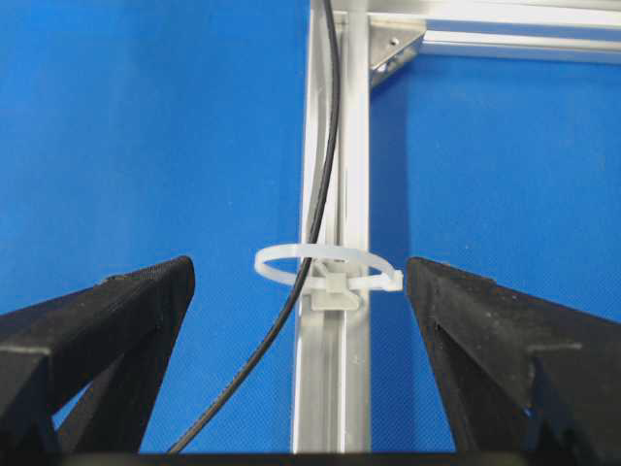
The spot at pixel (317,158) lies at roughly 0.28 meters from the camera.
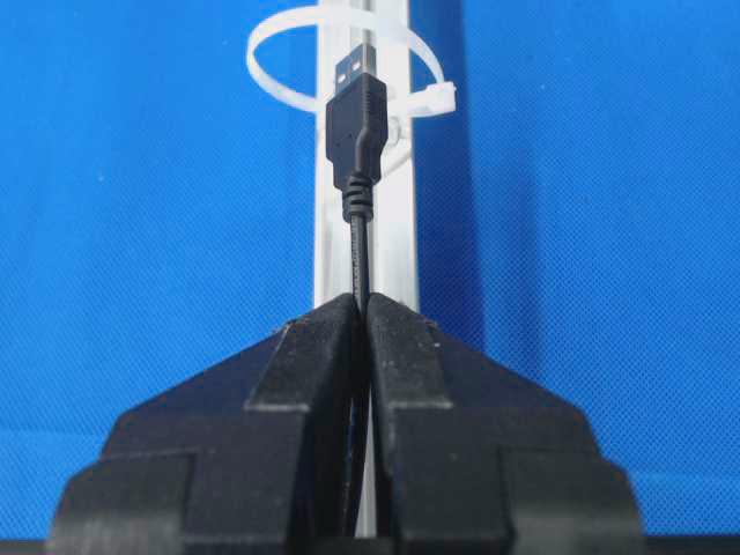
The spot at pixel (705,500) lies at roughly 0.21 meters from the camera.
